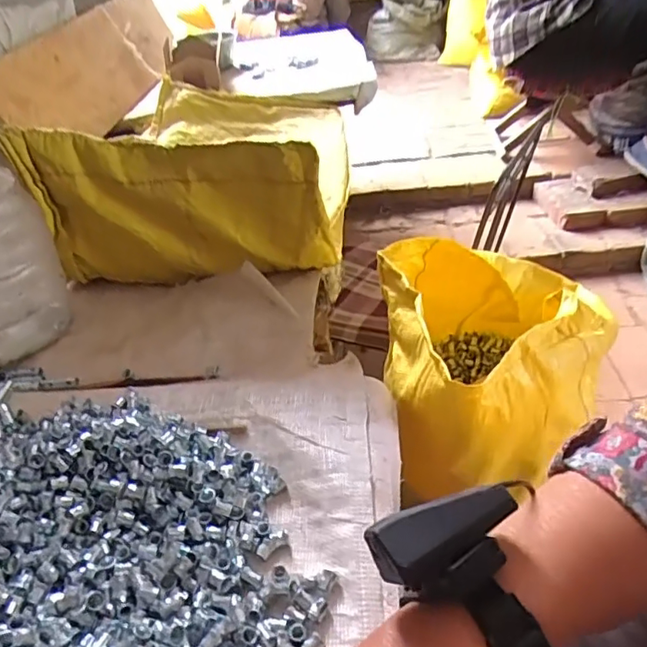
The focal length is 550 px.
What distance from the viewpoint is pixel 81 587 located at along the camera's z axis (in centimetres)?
34.5

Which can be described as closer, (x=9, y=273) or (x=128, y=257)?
(x=9, y=273)

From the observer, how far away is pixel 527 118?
75.08 inches

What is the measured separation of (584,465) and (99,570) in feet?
1.012

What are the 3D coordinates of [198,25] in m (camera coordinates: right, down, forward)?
(-0.399, -0.944, 1.780)

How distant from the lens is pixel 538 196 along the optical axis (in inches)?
66.78

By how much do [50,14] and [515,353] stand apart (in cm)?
90.6

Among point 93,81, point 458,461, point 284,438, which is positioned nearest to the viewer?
point 284,438

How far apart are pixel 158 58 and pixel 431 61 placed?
1.644 metres

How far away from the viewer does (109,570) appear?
0.361 meters

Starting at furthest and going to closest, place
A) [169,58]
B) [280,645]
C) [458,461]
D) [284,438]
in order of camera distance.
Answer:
[169,58]
[458,461]
[284,438]
[280,645]

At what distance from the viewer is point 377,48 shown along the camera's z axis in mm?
2175

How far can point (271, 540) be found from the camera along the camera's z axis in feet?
1.235

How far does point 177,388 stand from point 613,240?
4.524ft

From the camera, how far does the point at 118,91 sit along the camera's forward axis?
99.4 centimetres

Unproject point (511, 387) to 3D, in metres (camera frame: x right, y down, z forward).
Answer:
(0.152, 0.052, 0.454)

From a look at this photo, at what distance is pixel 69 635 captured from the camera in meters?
0.320

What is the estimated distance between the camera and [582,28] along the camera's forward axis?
154.3cm

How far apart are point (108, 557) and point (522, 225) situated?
146.7 centimetres

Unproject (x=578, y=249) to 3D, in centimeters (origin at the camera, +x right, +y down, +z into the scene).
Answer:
(68.1, -19.5, 151.6)

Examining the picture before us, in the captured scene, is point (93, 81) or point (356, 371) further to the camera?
point (93, 81)

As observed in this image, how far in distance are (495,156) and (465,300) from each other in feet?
4.167

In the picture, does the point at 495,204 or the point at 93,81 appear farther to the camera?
the point at 93,81
